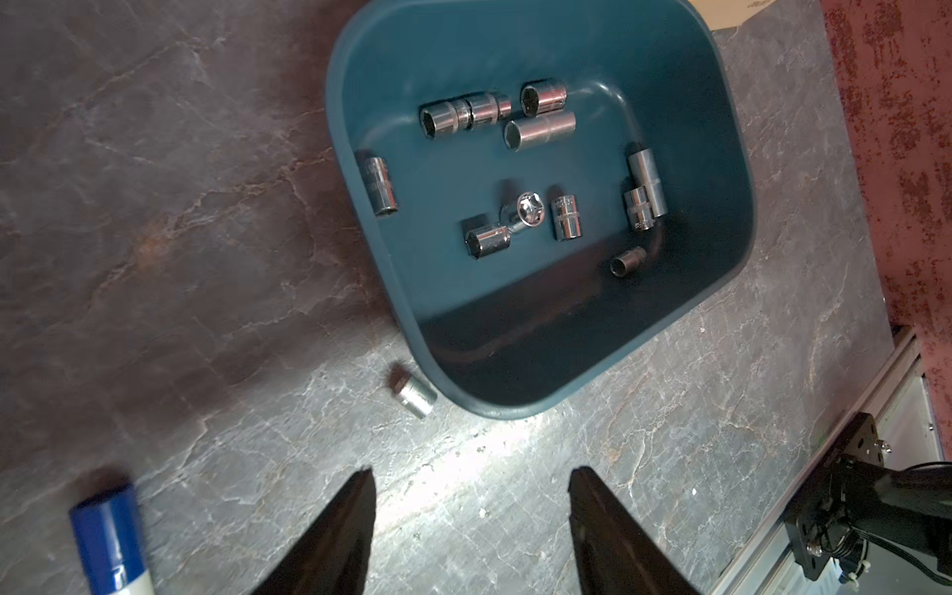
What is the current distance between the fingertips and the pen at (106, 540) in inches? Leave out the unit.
5.5
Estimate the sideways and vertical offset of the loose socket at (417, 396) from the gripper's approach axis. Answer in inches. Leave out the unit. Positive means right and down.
(-1.1, 1.3)
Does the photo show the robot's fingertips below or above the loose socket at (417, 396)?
below
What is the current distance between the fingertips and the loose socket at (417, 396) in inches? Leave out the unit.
3.2
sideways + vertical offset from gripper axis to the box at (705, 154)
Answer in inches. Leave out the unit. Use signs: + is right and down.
(6.5, -2.5)
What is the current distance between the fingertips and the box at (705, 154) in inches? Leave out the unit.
10.2
